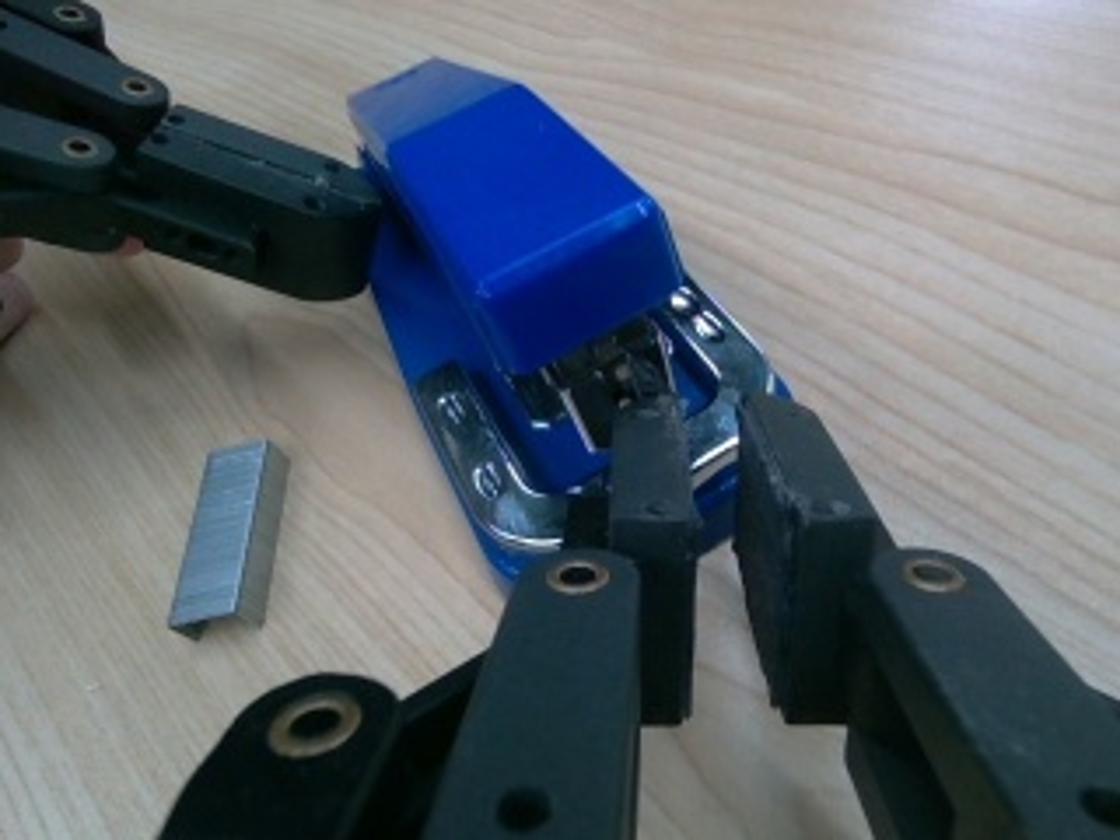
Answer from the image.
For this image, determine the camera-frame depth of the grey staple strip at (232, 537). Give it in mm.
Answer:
134 millimetres.
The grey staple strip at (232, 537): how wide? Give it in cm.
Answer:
1.5 centimetres.
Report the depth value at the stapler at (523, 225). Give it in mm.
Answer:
86 millimetres.
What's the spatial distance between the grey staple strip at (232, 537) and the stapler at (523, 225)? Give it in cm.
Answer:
8.8 centimetres.
